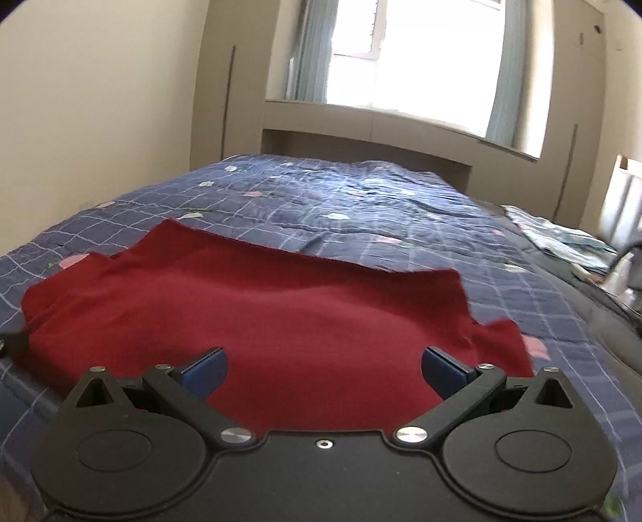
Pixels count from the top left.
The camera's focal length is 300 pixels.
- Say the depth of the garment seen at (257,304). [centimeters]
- 27.8cm
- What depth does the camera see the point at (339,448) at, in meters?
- 0.053m
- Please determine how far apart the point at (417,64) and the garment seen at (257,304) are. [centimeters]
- 252.9cm
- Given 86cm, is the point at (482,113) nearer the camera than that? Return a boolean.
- false
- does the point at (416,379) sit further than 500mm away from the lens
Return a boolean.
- false
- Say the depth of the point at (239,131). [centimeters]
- 181.1cm
